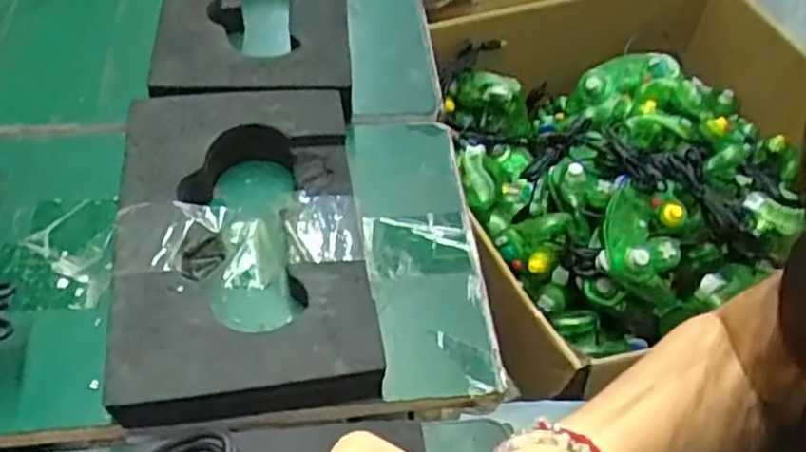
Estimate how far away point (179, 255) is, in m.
0.364
